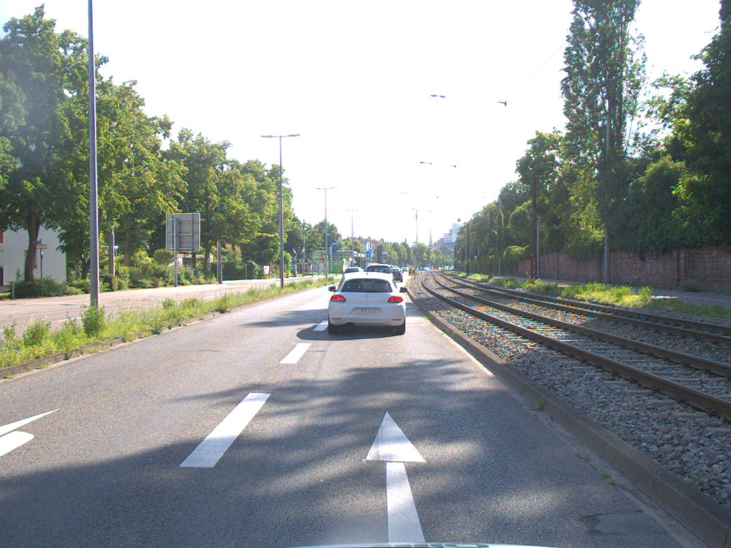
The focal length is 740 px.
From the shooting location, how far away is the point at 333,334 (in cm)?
1576

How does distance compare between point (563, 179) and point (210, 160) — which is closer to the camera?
point (563, 179)

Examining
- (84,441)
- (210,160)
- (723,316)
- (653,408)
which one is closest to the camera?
(84,441)

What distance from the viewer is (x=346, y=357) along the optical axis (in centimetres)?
1192

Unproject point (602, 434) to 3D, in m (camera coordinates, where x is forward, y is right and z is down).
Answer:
(6.16, 2.00, 1.28)

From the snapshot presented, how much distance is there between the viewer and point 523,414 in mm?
7399

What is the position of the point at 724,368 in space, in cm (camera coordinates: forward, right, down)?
(976, 482, 121)

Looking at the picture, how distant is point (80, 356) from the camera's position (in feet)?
39.3

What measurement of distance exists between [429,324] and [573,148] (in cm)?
3400

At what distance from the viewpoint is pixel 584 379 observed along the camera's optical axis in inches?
337

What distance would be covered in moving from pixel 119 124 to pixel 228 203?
3407 cm

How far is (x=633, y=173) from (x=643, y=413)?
39.7m

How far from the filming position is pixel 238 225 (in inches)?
2945

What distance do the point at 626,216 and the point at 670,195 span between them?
561 centimetres

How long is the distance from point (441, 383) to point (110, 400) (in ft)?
12.9

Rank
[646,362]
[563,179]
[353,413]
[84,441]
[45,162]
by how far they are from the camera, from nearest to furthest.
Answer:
[84,441] < [353,413] < [646,362] < [45,162] < [563,179]

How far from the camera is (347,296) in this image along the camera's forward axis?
16.1m

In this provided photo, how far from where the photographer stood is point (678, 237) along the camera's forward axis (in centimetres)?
3451

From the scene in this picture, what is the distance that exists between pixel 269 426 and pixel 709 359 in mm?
6566

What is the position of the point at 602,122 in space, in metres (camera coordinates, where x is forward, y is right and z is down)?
(48.69, 15.83, -9.65)

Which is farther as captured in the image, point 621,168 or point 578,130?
point 578,130

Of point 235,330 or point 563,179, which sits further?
point 563,179

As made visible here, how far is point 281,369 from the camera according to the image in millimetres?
10493
